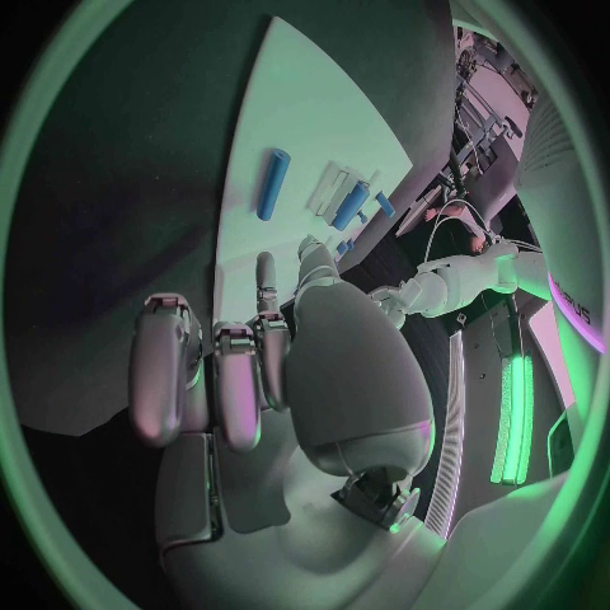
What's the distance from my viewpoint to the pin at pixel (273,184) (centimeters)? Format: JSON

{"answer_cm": 11.4}

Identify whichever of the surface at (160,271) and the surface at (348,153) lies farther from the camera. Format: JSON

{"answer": "surface at (348,153)"}

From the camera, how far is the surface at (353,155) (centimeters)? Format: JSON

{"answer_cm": 16.1}

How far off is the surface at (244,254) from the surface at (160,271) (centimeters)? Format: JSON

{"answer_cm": 9.1}

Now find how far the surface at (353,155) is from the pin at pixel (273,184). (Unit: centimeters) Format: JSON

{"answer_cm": 11.4}

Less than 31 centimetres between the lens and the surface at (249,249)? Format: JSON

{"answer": true}

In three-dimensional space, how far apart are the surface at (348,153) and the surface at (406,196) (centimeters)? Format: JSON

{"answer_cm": 43.6}

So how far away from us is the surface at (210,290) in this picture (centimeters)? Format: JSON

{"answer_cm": 19.0}

